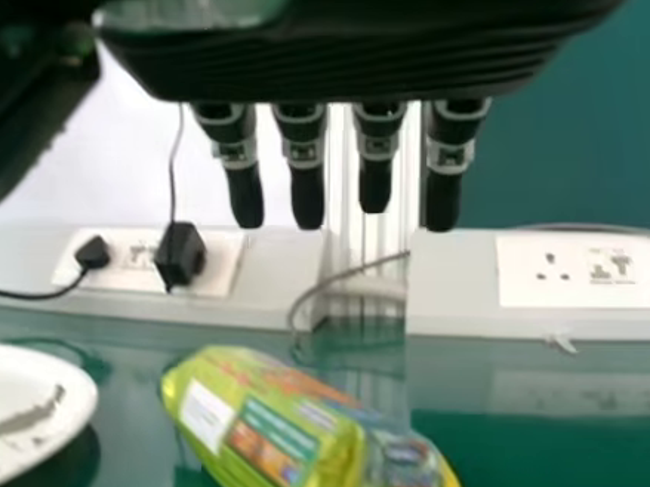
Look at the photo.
> Give me the range from the camera to the surface at (253, 474). Give it in centimetres. Format: JSON
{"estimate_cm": 15.9}
> Give me the range from the camera to the surface at (99, 240). Give it in centimetres. Format: JSON
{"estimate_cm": 59.1}
> Give me the range from the camera to the surface at (416, 202). Give it in centimetres. Format: JSON
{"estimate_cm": 58.1}
> Give me the range from the camera to the surface at (298, 277). Give it in centimetres. Format: JSON
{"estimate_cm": 55.0}
> Give me the range from the camera to the surface at (215, 401). Give it in centimetres. Format: JSON
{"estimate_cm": 19.7}
> Give me the range from the camera to the surface at (507, 262). Give it in centimetres. Format: JSON
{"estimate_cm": 50.4}
